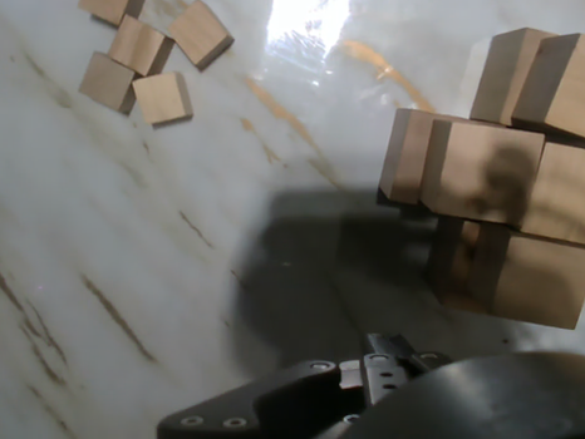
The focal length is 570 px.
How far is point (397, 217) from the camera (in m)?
0.421
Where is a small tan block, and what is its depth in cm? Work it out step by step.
Location: (201, 37)
Edges: (183, 50), (216, 19)
Size in pixels = sqrt((216 - 183)^2 + (50 - 19)^2) = 45 px
Physical size: about 2.9 cm
Depth = focal length * physical size / size in pixels = 570 * 2.9 / 45 = 36.7 cm
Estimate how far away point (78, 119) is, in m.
0.416
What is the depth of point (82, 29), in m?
0.402
